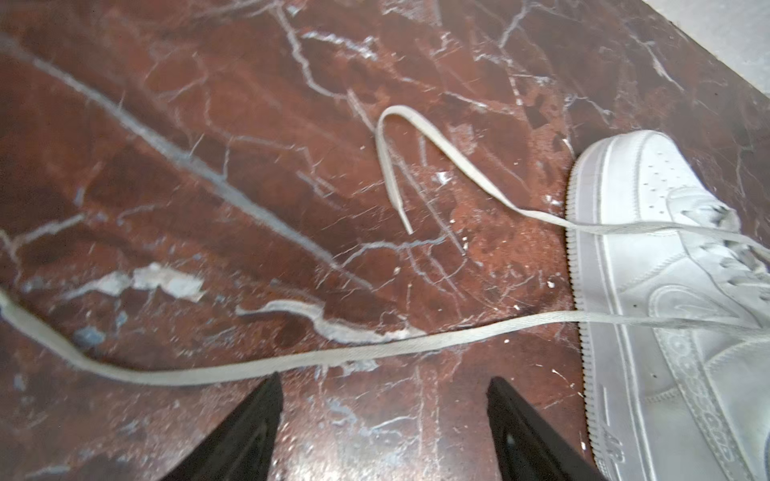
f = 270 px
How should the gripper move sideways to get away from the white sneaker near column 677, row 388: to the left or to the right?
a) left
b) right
a
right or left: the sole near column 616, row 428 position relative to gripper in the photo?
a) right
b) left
a
